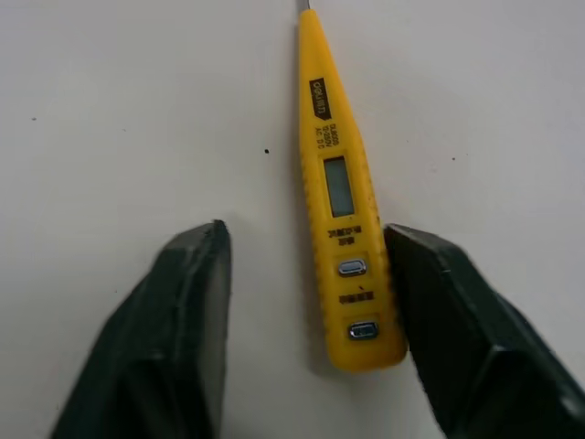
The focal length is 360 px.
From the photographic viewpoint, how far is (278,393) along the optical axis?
0.085 metres

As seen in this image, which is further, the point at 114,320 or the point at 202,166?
the point at 202,166

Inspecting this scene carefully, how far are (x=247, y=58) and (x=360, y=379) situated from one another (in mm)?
100

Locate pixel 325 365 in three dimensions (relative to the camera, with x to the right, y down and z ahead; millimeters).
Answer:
(8, 36, 87)

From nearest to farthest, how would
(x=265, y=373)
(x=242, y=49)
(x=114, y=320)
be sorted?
1. (x=114, y=320)
2. (x=265, y=373)
3. (x=242, y=49)

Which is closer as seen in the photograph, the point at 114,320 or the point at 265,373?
the point at 114,320

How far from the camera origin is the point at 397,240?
0.288ft

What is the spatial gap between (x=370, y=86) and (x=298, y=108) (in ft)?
0.080

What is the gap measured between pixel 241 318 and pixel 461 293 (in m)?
0.052

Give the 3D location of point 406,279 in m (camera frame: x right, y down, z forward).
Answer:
(0.028, 0.015, 0.089)

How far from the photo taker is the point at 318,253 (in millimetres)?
91

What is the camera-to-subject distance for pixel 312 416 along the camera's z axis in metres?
0.083

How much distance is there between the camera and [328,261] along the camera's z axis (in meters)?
0.089

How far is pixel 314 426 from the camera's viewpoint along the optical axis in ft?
0.271

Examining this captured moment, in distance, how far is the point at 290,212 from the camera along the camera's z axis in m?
0.099

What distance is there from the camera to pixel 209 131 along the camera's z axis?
0.107 meters

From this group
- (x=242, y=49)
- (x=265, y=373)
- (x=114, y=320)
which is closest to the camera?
(x=114, y=320)

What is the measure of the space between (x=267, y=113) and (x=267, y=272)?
48mm

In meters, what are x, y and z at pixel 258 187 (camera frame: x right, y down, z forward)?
(-0.010, -0.009, 0.101)

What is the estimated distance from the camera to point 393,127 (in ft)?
0.356

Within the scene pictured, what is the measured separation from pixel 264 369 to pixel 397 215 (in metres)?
0.053
